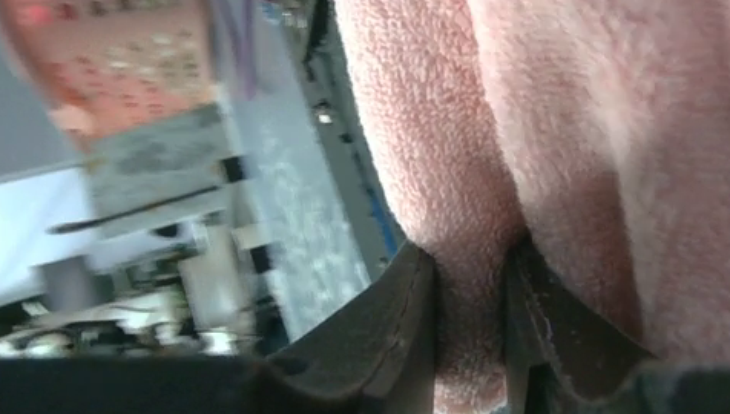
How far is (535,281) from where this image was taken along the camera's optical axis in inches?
4.12

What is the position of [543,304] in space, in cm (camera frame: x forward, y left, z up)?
(9.4, -2.6, -1.4)

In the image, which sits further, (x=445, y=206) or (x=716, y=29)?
(x=445, y=206)

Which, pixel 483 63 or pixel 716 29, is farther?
pixel 483 63

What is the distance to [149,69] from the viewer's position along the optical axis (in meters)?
0.719

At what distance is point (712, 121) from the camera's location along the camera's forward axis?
0.083 metres

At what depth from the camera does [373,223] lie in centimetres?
31.7

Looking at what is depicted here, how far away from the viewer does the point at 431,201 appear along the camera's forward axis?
0.121 metres

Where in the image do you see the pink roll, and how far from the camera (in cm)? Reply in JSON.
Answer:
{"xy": [465, 244], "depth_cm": 12.4}

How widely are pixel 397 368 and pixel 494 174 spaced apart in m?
0.054

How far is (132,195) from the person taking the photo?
2.142m

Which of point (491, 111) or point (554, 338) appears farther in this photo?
point (491, 111)

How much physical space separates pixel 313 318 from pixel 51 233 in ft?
7.079

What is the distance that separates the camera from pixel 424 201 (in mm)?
122

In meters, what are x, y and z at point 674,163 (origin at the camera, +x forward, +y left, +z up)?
(0.089, -0.044, 0.006)

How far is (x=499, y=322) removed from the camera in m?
0.130

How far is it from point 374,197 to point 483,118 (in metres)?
0.197

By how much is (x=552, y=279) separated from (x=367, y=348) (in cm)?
3.8
